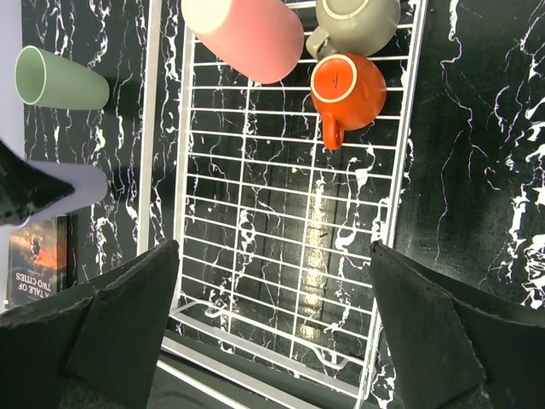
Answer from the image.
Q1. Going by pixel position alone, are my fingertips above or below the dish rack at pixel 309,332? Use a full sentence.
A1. The fingertips appear above the dish rack at pixel 309,332 in the picture.

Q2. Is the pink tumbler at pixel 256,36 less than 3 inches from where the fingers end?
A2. Nope

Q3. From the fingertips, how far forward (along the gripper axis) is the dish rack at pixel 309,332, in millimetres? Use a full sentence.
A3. The dish rack at pixel 309,332 lies ahead of the gripper tips, along the gripper axis, by 63 millimetres.

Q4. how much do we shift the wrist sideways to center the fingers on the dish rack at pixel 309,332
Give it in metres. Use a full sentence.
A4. The off-center distance of the dish rack at pixel 309,332 from the gripper centerline is 0.043 metres to the right.

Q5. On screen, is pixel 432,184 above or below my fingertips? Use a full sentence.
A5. In the photo, pixel 432,184 is above the fingertips.

